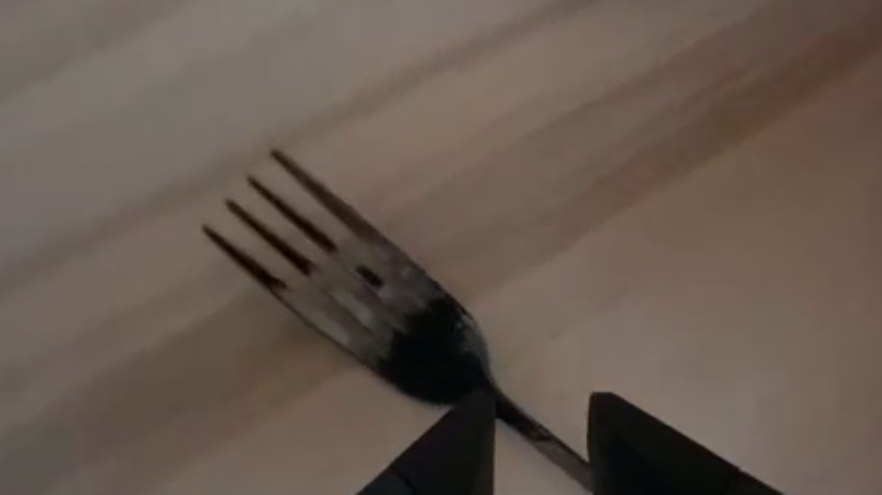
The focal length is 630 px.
the dark fork seen at <360, 294> from gripper fingertips (metres) = 0.054
